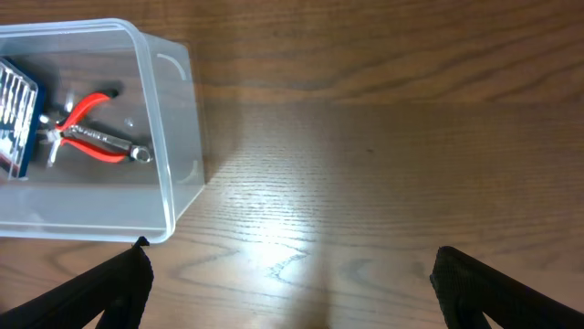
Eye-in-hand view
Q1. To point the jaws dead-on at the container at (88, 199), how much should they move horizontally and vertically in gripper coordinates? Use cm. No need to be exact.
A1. To center the container at (88, 199) on the tool axis, the gripper moves 25 centimeters left and 12 centimeters down.

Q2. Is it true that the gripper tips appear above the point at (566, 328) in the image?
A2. Yes.

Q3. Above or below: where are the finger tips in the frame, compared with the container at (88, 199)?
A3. In the frame, the finger tips are below the container at (88, 199).

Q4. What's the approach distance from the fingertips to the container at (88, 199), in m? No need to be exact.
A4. About 0.23 meters, forward only.

